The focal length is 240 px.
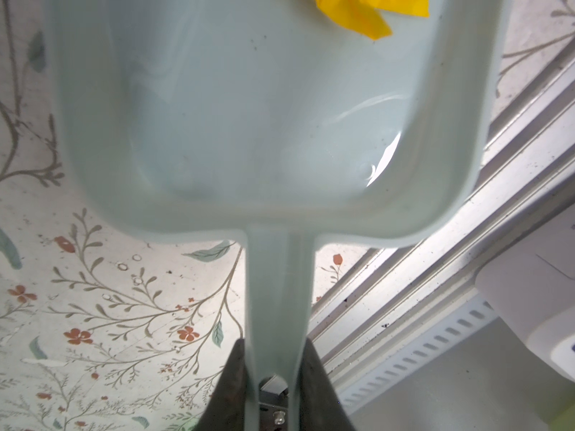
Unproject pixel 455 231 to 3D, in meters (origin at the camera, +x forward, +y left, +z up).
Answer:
(0.151, -0.100, -0.009)

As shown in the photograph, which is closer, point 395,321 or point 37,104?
point 37,104

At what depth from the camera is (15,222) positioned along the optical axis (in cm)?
11.6

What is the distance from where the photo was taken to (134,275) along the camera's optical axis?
142 mm

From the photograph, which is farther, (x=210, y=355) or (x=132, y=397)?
(x=132, y=397)

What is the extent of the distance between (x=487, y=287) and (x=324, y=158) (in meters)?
0.14

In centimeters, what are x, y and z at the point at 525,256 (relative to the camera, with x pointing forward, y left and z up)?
(14.7, -13.5, -2.2)

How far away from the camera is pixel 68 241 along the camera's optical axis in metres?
0.13

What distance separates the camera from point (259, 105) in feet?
0.31

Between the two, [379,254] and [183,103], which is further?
[379,254]

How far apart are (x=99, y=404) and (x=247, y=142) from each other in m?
0.28

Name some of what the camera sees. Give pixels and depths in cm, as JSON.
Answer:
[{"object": "dustpan", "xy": [265, 111], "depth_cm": 9.5}]

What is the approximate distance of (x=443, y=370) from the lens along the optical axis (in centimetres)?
23.7

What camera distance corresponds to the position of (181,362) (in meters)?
0.19

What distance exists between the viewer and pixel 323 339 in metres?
0.20

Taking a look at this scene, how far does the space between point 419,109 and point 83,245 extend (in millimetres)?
176

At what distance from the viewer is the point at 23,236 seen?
12.1 centimetres

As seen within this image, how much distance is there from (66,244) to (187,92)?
0.360 ft
